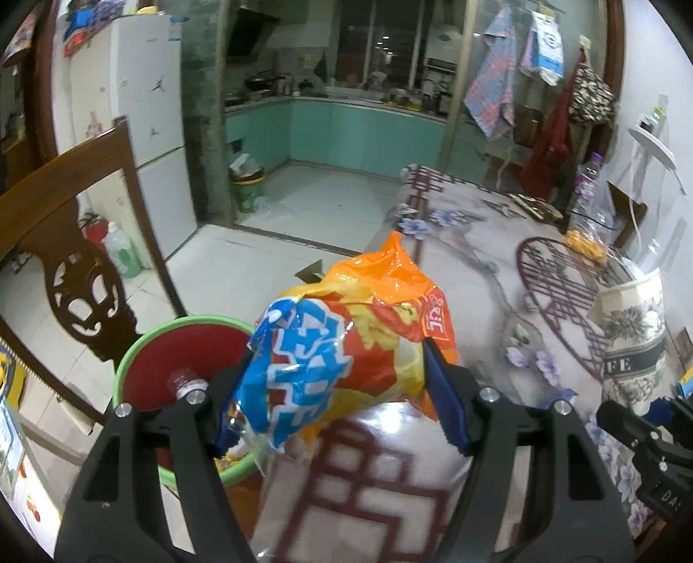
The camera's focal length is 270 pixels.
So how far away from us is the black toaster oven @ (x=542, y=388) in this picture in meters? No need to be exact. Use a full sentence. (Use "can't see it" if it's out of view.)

can't see it

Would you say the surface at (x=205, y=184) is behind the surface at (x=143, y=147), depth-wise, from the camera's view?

yes

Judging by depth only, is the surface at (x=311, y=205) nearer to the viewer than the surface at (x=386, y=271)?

no

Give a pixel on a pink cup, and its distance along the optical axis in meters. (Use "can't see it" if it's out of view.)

can't see it

